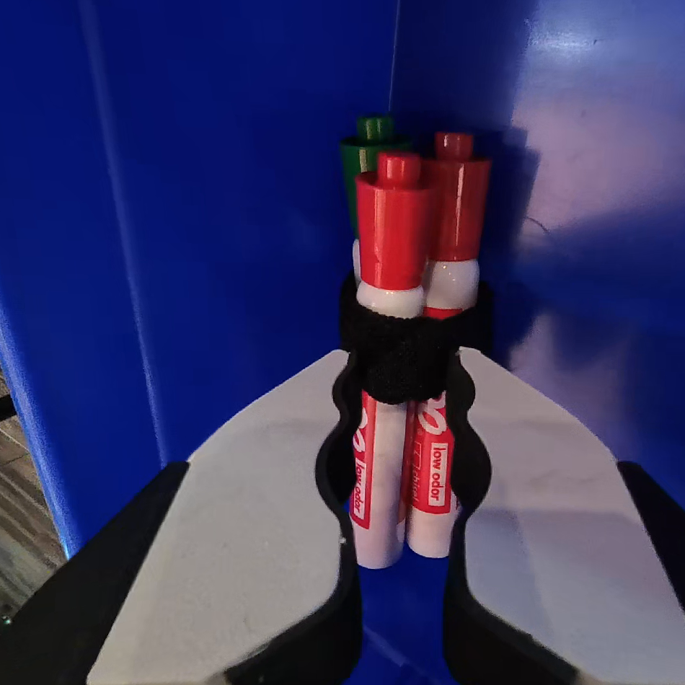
Q1. What is the depth value of the black strap located at (399, 344)?
A. 132 mm B. 82 mm
A1. A. 132 mm

Q2. What is the depth value of the surface at (259, 328)?
A. 673 mm B. 155 mm C. 323 mm D. 74 mm
A2. B. 155 mm

Q3. What is the depth value of the surface at (200, 205)?
A. 130 mm B. 38 mm C. 240 mm D. 71 mm
A3. A. 130 mm

Q4. What is the depth value of the surface at (262, 472)?
A. 59 mm B. 90 mm
A4. B. 90 mm

